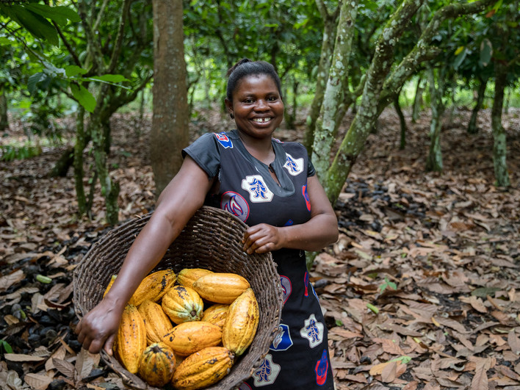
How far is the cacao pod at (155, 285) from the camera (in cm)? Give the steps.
Edge pixels: (170, 269), (136, 306)
Real size: about 16.4 cm
Apparent size = sqrt((170 - 136)^2 + (306 - 269)^2) = 50 px
Focal length: about 450 px
Distance from the camera = focal length * real size / apparent size = 450 * 16.4 / 50 = 147.6 cm
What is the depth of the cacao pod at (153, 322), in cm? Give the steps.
Edge pixels: (147, 300), (159, 341)
Real size: about 13.2 cm
Apparent size = sqrt((159 - 147)^2 + (341 - 300)^2) = 43 px
Distance from the camera = focal length * real size / apparent size = 450 * 13.2 / 43 = 138.1 cm
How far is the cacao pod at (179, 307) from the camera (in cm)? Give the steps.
Edge pixels: (161, 304), (203, 304)
Real size: about 13.3 cm
Apparent size = 203 - 161 = 42 px
Distance from the camera = focal length * real size / apparent size = 450 * 13.3 / 42 = 142.5 cm
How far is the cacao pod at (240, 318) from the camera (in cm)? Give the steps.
Edge pixels: (252, 289), (232, 353)
Real size: about 19.3 cm
Apparent size = sqrt((252 - 232)^2 + (353 - 289)^2) = 67 px
Distance from the camera = focal length * real size / apparent size = 450 * 19.3 / 67 = 129.6 cm
